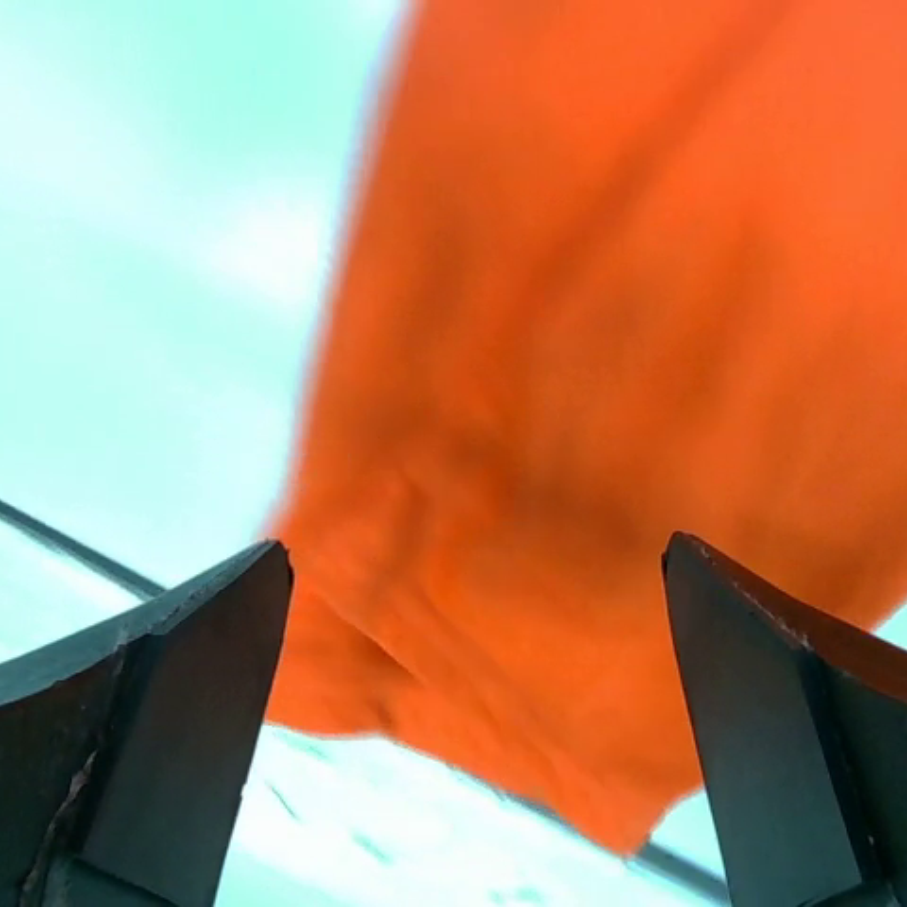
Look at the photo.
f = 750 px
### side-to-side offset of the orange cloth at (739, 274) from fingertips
Right 6.3 cm

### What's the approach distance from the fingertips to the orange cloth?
6.7 cm

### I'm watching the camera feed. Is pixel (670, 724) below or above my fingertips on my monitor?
Below

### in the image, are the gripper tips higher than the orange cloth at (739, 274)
No

